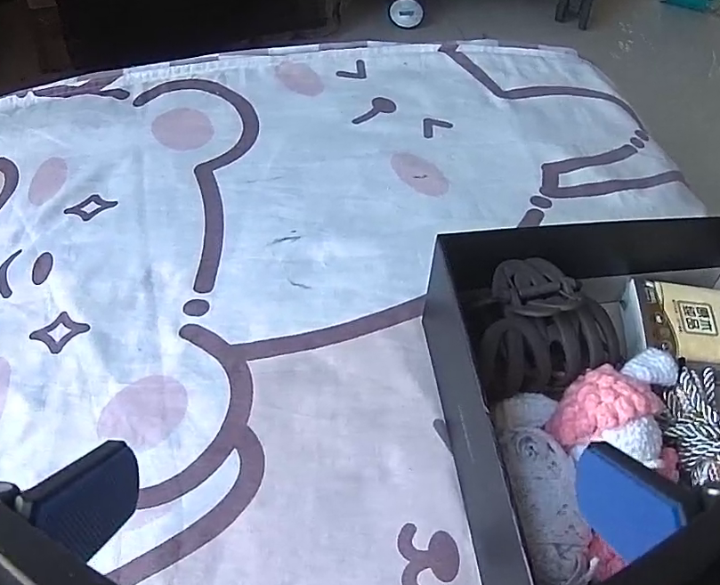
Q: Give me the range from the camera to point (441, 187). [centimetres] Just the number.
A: 43.3
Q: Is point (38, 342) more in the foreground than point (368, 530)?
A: No
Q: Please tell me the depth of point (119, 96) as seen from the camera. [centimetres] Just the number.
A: 48.1
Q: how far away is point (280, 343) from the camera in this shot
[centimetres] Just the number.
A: 35.3
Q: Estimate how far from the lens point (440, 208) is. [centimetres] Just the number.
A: 42.0
